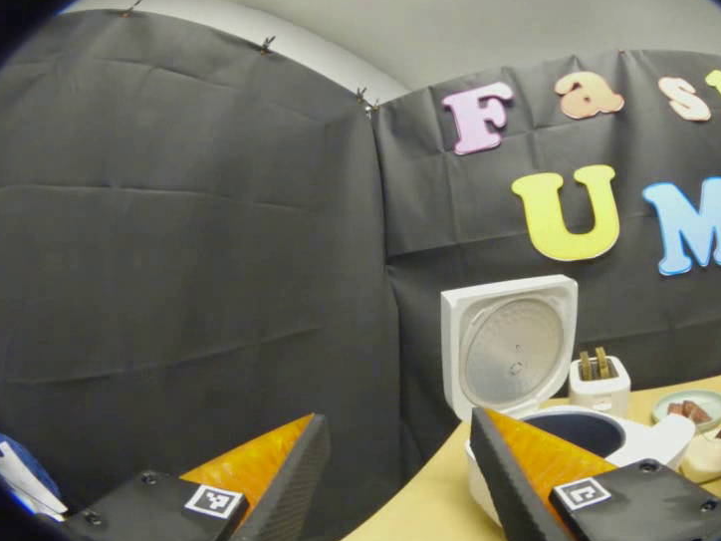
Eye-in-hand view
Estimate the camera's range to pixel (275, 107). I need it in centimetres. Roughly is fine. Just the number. 95
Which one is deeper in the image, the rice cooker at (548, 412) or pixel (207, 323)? pixel (207, 323)
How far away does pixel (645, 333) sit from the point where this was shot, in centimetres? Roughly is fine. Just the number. 67
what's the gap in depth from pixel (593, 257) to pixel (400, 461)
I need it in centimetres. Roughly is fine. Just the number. 30
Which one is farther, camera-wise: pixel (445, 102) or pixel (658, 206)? pixel (445, 102)
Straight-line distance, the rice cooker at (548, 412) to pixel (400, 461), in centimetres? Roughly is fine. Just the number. 90
